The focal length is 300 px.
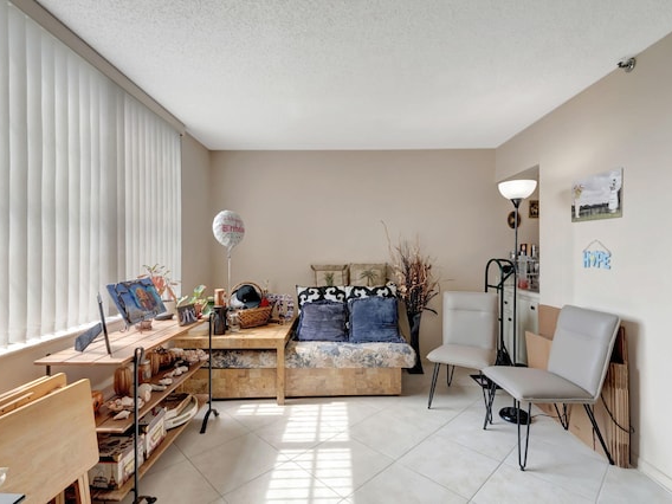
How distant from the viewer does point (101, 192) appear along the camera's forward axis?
1.90 metres

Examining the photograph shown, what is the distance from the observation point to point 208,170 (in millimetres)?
3566

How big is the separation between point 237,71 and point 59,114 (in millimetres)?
1038

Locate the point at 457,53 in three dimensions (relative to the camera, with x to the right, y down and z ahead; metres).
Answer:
(0.72, -1.19, 1.82)

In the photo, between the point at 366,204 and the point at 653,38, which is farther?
the point at 366,204

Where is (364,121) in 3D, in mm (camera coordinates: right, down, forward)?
(261, -1220, 2793)

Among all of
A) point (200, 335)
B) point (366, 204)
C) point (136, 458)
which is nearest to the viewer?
point (136, 458)

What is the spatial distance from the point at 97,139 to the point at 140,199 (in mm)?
549

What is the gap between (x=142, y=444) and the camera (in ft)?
5.35

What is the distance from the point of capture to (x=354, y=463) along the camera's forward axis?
1.91 metres

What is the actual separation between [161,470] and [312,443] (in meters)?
0.96

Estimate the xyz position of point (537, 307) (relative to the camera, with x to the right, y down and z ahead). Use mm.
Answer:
(1865, 510, 2851)

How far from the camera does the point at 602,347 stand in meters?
1.90

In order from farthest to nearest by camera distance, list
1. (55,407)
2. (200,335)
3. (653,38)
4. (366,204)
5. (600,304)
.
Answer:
(366,204) > (200,335) > (600,304) > (653,38) > (55,407)

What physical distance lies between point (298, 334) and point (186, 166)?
6.81 feet

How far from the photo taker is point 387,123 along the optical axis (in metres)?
2.86

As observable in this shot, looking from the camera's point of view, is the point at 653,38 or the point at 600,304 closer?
the point at 653,38

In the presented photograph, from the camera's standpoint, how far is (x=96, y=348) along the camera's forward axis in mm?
1522

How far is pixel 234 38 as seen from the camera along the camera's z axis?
1638 mm

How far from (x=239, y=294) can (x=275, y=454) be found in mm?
1527

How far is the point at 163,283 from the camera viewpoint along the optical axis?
90.7 inches

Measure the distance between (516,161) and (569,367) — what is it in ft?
7.00

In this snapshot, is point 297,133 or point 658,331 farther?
point 297,133
